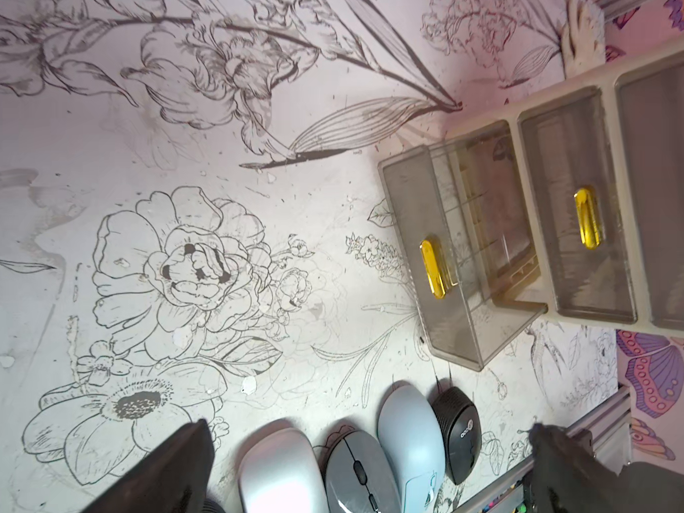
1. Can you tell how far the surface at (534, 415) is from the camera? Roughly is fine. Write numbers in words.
Forty-five centimetres.
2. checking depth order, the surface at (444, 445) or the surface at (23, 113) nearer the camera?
The surface at (23, 113).
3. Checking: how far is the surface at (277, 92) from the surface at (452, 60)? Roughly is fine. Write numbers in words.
Twenty-three centimetres.
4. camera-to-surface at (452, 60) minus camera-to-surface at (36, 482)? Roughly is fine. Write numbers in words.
Eighteen centimetres.
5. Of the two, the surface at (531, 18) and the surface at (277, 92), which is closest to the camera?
The surface at (277, 92).
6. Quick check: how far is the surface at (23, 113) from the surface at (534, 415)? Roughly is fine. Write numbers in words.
Fifty-eight centimetres.
